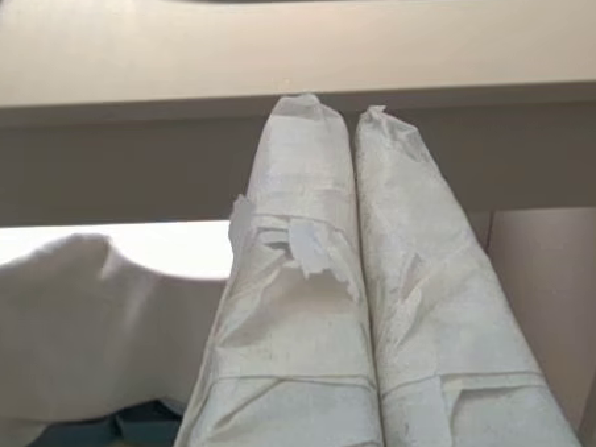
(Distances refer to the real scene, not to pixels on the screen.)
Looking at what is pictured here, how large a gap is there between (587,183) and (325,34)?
193mm

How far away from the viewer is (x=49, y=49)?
540 mm

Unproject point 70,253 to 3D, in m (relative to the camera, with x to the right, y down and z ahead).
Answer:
(-0.202, 0.027, 0.759)

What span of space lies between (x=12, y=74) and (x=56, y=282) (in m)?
0.28

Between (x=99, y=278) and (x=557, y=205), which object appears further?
(x=99, y=278)

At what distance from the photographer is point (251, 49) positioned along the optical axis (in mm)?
532

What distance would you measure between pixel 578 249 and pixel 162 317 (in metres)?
0.36

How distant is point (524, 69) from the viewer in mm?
504

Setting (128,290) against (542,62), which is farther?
(128,290)

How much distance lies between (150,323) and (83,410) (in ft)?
0.45

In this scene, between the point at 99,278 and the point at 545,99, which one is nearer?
the point at 545,99

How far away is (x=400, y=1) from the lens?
570 millimetres

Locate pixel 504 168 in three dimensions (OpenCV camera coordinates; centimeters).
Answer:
(12.8, -3.5, 53.9)

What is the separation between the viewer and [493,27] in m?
0.54

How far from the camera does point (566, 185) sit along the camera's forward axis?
55.6cm

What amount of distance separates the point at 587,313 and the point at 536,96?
26.8 centimetres

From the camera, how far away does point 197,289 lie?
735 mm

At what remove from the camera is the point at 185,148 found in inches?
20.31

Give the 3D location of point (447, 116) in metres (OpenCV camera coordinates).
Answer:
(0.087, -0.063, 0.507)

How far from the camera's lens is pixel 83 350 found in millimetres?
789

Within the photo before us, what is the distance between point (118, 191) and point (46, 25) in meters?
0.13
